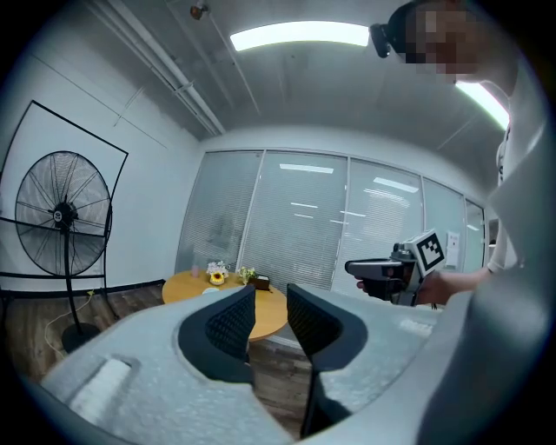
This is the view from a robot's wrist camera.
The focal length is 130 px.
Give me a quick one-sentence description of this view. A wide-angle wrist view shows black gripper jaws over a light grey surface, with a person at right holding a handheld device with a black-and-white marker, a round wooden table behind, a big black fan on the left and windows with blinds at the back.
Who's closer to the camera, the table located at 187,288 or the surface at 294,241? It's the table located at 187,288.
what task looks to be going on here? Unclear, maybe handheld gripper demo recording or setup
How much extra depth does the surface at 263,115 have over the surface at 159,226? 0.28 m behind.
Distance of the surface at 300,185 from the lens? Roughly 1.58 m from the viewpoint.
Give me the range from the camera to the surface at 201,143. Somewhere near 2.10 m.
